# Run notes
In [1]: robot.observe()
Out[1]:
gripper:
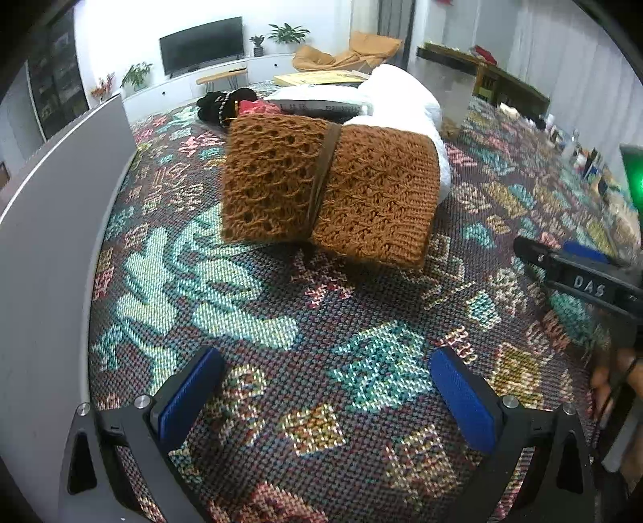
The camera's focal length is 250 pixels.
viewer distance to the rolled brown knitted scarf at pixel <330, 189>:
108 mm
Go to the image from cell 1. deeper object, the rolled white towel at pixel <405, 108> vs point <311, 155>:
The rolled white towel at pixel <405, 108>
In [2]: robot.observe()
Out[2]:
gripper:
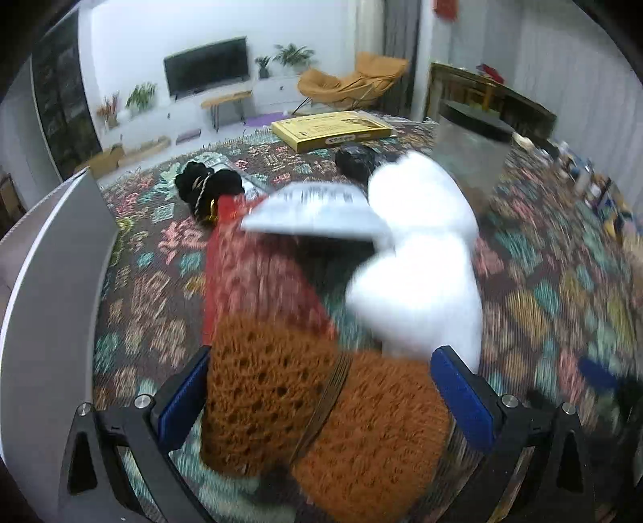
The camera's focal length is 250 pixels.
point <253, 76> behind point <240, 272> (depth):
1690 mm
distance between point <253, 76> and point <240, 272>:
2718 mm
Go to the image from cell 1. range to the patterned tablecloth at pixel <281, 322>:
120 mm
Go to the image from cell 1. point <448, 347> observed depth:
102 mm
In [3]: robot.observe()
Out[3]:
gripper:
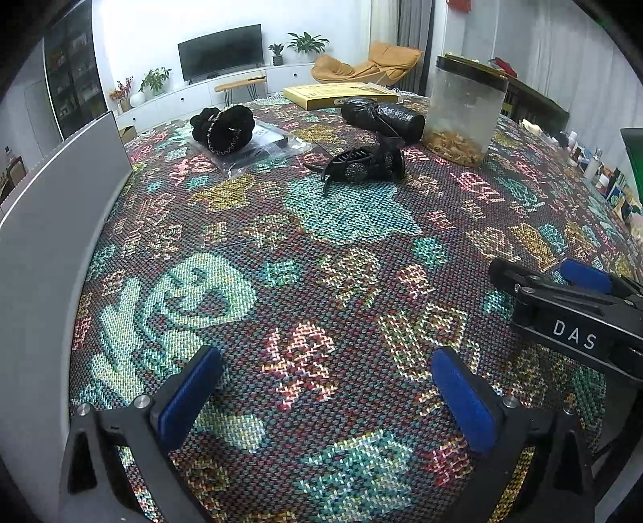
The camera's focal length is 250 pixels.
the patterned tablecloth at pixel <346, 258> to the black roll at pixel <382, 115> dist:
200 mm
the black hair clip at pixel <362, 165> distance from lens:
171 mm
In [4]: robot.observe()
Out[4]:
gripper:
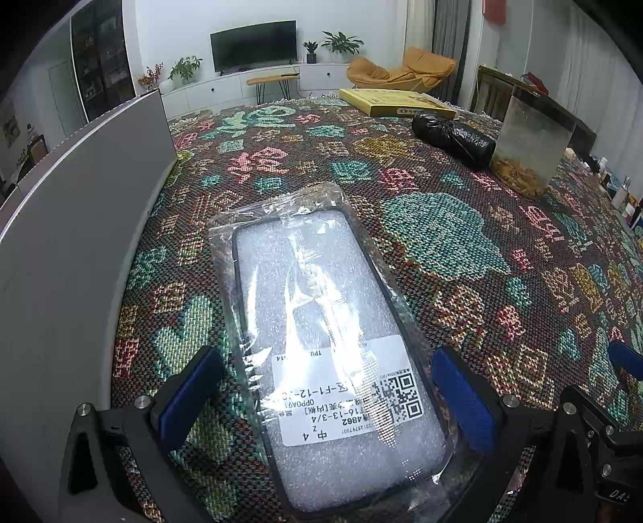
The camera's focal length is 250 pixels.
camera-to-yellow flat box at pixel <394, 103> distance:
309 mm
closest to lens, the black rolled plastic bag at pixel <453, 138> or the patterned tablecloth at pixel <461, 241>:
The patterned tablecloth
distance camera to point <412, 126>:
260 mm
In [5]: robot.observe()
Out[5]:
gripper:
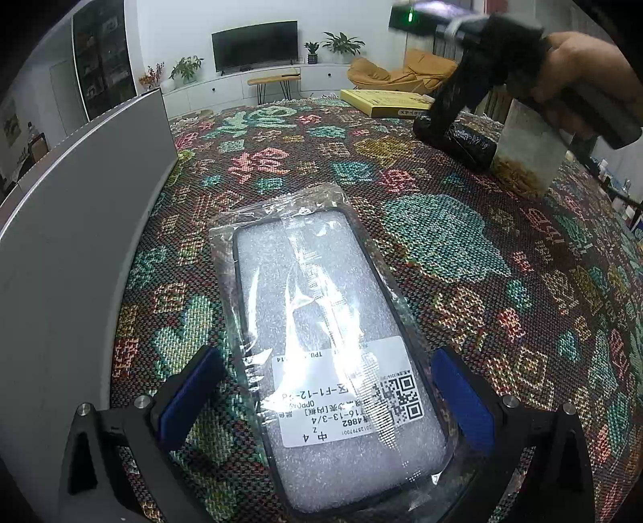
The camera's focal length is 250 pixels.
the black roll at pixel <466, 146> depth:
210 mm
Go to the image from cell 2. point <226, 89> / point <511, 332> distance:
2704 mm
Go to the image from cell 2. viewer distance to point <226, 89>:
1765 mm
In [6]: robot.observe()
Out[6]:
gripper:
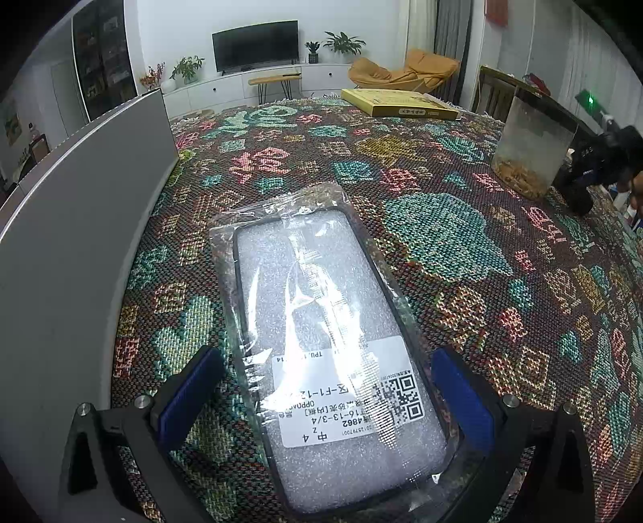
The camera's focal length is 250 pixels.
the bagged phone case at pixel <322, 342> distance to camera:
113 mm
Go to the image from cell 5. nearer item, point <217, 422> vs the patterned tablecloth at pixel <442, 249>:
Point <217, 422>
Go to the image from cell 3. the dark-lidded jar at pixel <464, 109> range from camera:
178 mm
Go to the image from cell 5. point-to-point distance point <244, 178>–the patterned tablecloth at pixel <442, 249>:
171 mm
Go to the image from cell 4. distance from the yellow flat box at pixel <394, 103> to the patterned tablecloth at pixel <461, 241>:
292 mm
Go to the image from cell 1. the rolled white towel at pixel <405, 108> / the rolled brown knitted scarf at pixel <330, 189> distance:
101 mm
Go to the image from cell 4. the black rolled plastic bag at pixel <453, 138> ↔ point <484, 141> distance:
35 mm
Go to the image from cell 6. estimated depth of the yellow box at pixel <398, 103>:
307 mm
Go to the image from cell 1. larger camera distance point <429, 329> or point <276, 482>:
Point <429, 329>
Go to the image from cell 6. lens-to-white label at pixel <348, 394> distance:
99 mm
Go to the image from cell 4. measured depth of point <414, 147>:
242 mm
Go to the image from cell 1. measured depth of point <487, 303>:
128 mm
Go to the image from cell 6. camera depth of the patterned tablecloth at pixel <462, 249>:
149 mm
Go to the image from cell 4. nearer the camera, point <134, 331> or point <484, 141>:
Point <134, 331>
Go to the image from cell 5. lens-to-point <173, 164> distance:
221 mm
